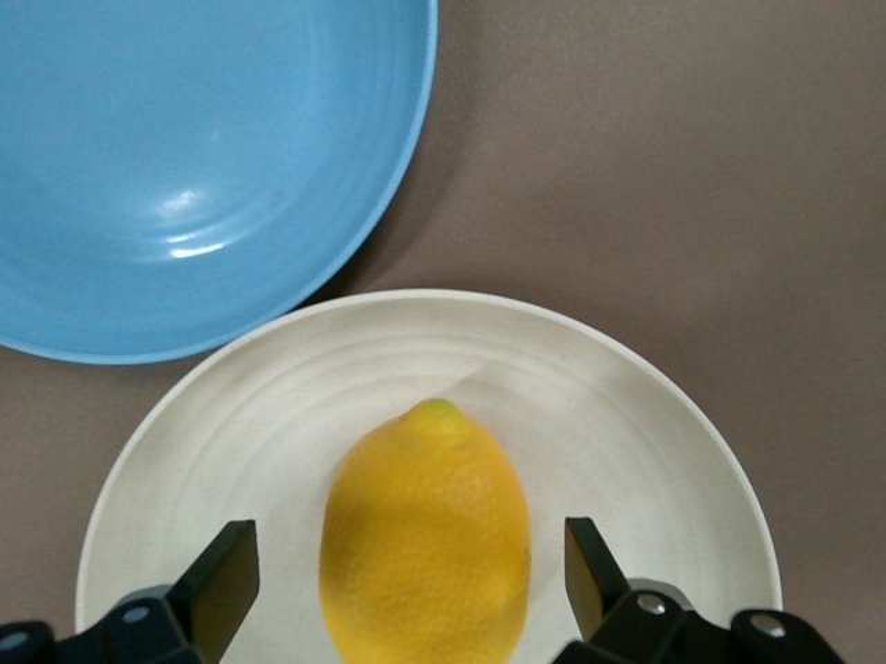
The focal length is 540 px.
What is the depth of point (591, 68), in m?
0.172
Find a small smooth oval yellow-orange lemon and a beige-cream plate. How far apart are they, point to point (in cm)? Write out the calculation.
Small smooth oval yellow-orange lemon: pixel (425, 547), depth ≈ 13.3 cm
Beige-cream plate: pixel (623, 415), depth ≈ 16.8 cm
Offset in the image plane ≈ 6.7 cm
Depth offset = 16.8 - 13.3 = 3.5 cm
Total distance = sqrt(offset in the image plane^2 + depth offset^2) = sqrt(6.7^2 + 3.5^2) = 7.6 cm
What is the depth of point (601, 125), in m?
0.175
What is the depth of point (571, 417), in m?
0.175
